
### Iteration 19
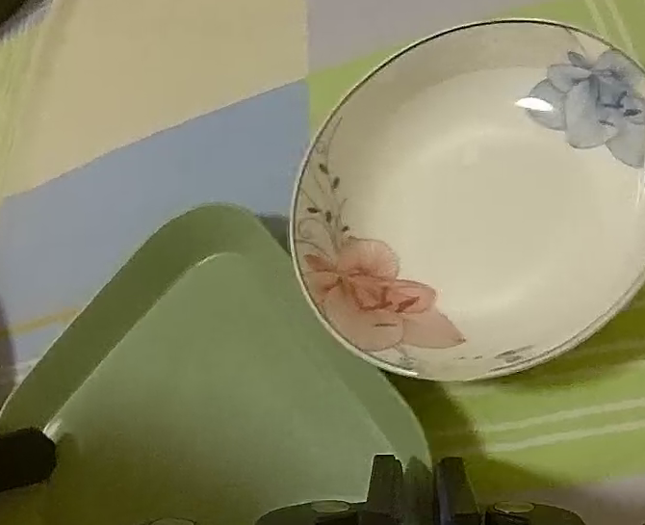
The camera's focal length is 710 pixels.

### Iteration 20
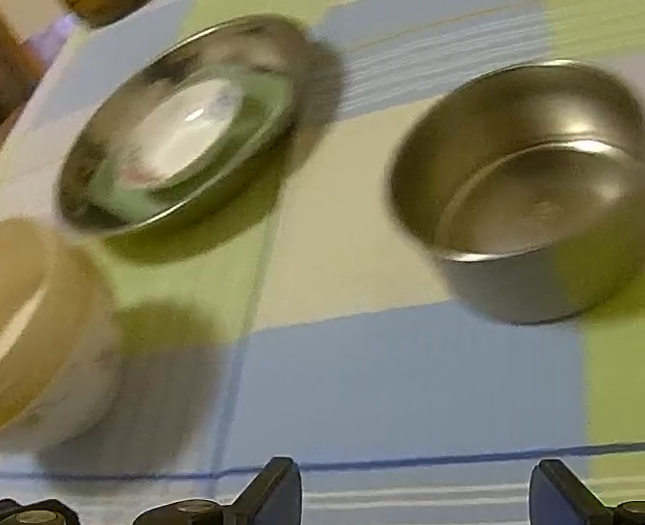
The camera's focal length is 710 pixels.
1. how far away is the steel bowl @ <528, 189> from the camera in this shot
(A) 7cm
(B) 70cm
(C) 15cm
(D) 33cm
D
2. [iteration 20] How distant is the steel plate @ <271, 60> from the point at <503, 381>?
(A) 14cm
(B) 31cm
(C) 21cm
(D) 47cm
B
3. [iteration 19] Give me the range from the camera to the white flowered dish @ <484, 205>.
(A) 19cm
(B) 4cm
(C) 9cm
A
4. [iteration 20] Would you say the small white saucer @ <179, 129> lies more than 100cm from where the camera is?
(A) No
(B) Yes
A
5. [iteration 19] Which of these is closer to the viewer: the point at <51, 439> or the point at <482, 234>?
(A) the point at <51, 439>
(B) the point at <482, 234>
B
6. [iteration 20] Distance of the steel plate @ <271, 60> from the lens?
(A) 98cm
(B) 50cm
B
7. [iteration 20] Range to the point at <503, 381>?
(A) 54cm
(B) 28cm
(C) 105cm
B
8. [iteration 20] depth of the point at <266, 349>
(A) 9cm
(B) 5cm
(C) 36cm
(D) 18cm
C
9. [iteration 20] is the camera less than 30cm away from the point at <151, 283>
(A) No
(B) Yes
A
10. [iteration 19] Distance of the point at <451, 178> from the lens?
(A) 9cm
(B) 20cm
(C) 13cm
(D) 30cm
B
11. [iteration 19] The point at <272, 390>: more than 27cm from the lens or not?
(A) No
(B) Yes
A
